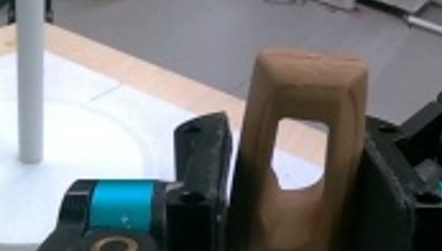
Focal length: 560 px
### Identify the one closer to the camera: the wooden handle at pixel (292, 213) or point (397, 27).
The wooden handle at pixel (292, 213)

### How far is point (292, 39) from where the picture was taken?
8.8 feet

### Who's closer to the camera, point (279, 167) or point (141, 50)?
Point (279, 167)

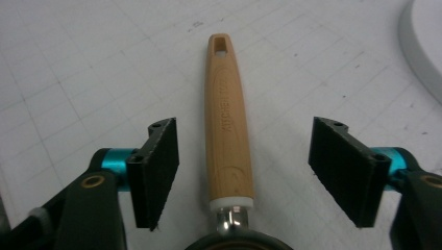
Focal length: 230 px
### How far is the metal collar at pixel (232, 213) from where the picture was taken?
0.3 feet

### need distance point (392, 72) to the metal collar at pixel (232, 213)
0.5 feet

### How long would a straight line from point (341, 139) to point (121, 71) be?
0.5 feet

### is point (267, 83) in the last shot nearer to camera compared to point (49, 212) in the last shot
No

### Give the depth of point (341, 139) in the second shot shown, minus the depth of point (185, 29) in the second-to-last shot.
-8.0 feet

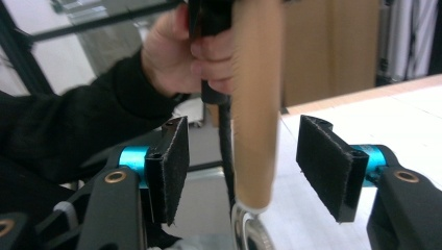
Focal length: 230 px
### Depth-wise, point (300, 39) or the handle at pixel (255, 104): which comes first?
The handle at pixel (255, 104)

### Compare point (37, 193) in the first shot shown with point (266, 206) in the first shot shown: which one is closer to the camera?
Point (266, 206) in the first shot shown

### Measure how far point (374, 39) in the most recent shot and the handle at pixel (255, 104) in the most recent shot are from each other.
7.2 feet

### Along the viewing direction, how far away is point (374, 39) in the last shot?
5.9 feet

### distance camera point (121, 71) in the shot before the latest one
0.5 feet

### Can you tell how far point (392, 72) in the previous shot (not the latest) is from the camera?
0.5 feet

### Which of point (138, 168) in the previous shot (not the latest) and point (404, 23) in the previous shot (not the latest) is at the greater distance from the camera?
Point (404, 23) in the previous shot (not the latest)

